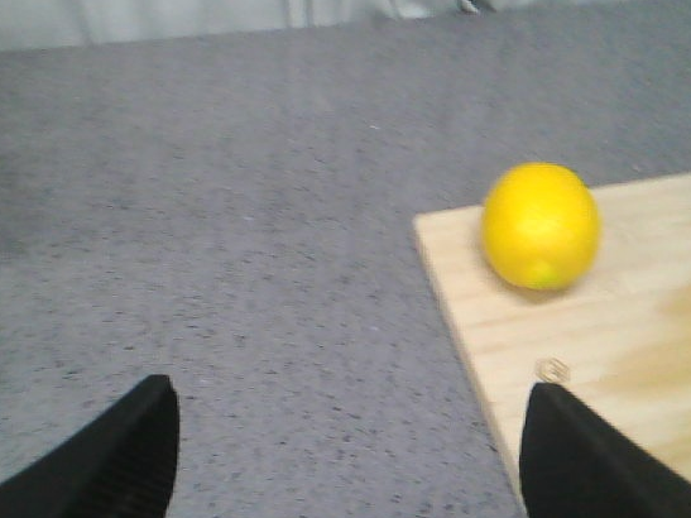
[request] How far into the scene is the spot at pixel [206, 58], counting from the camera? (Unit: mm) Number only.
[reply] 601
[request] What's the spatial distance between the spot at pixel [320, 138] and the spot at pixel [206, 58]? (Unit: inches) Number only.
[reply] 6.7
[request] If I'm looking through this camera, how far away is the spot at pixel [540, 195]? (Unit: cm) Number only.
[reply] 34.5
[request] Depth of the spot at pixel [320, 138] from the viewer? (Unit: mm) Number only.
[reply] 513
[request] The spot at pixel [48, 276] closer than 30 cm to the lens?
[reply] No
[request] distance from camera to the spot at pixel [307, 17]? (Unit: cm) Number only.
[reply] 64.6
